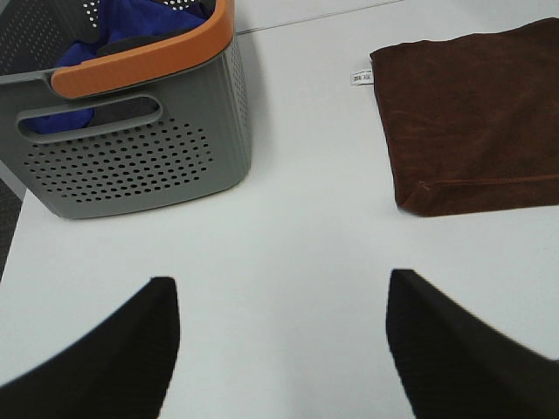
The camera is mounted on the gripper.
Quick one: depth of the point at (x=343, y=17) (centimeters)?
I'd estimate 69.4 cm.
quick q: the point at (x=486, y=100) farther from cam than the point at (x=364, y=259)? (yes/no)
yes
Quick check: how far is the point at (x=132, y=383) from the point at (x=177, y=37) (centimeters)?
Just about 29.3 cm.
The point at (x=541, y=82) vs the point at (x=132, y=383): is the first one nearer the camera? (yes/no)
no
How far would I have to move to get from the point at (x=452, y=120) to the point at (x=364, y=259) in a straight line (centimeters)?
~21.7 cm
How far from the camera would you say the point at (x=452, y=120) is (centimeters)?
Depth: 50.9 cm.
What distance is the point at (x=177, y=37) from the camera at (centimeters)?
It's roughly 33.1 cm from the lens.
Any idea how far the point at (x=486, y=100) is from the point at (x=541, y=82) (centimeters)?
Roughly 7.5 cm.
